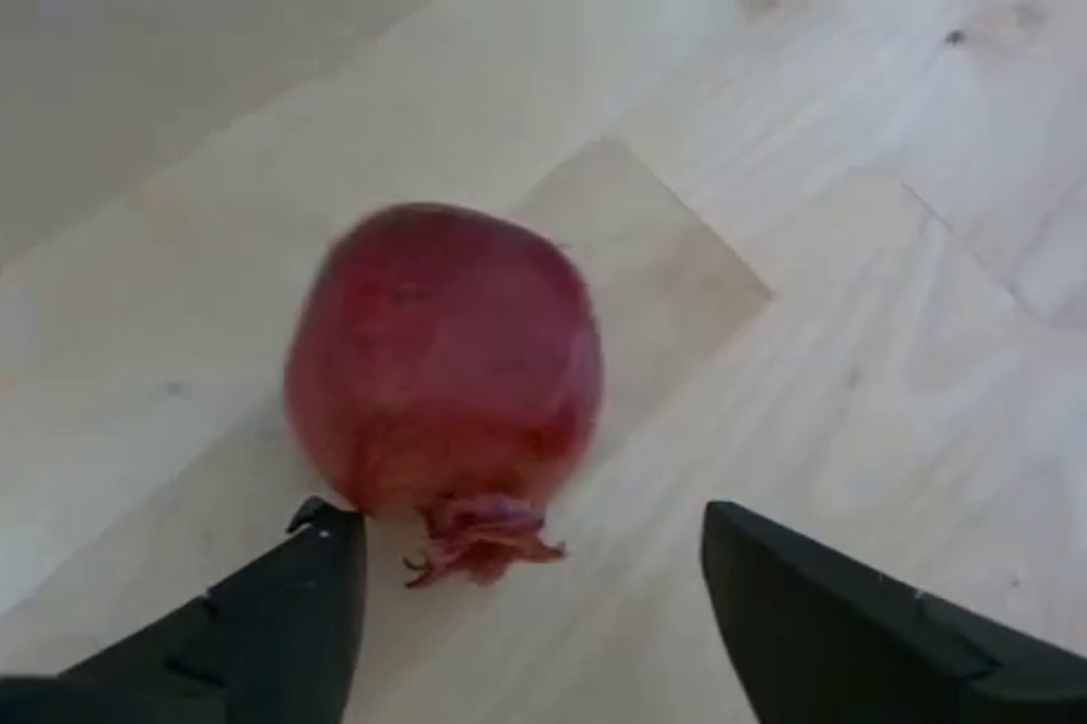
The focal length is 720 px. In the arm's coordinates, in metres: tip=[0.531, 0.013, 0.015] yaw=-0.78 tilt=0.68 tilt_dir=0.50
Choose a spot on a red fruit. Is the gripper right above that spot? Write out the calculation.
Red fruit: pixel (443, 357)
Where the gripper would land: (531, 527)
Gap right in the picture ≈ -0.018 m
Gap up in the picture ≈ 0.019 m
Picture right, in the arm's axes = (cos(yaw), sin(yaw)) = (cos(-0.78), sin(-0.78)) = (0.711, -0.703)
Picture up, in the arm's axes = (-sin(yaw), cos(yaw)) = (0.703, 0.711)
Move = gap right × picture right + gap up × picture up = -0.018 × (0.711, -0.703) + 0.019 × (0.703, 0.711) = (0.001, 0.026) m
Goal = tip + move = (0.531, 0.013) + (0.001, 0.026) = (0.532, 0.039) m
Length of the move = √(0.001² + 0.026²) = 0.026 m
Lined up (within 0.02 m)? 0.026 ≥ 0.02, so no
